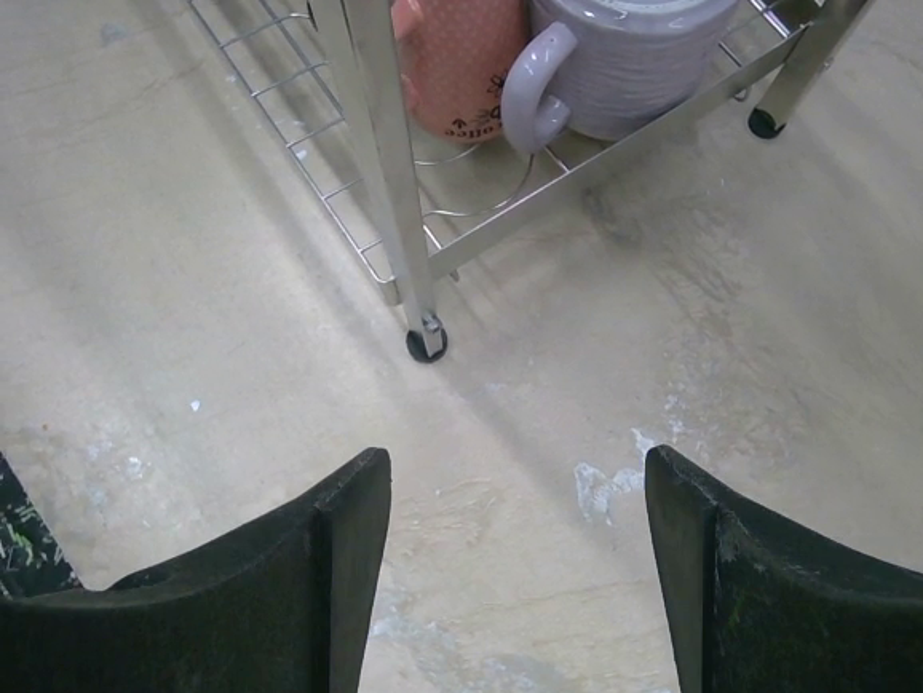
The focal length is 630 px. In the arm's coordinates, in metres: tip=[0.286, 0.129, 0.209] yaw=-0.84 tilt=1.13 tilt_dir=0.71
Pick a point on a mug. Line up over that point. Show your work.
Mug: pixel (609, 64)
Going straight down, the gripper lands at: (505, 507)
Gap right in the picture: about 0.043 m
Gap up in the picture: about 0.189 m
Picture right, in the arm's axes = (cos(yaw), sin(yaw)) = (cos(-0.84), sin(-0.84)) = (0.667, -0.745)
Picture up, in the arm's axes = (-sin(yaw), cos(yaw)) = (0.745, 0.667)
Move = gap right * picture right + gap up * picture up = 0.043 * (0.667, -0.745) + 0.189 * (0.745, 0.667) = (0.169, 0.094) m
Target = tip + move = (0.286, 0.129) + (0.169, 0.094) = (0.455, 0.223) m
Length of the move = sqrt(0.169^2 + 0.094^2) = 0.193 m
Lined up before the move (within 0.02 m)? 0.193 >= 0.02, so no
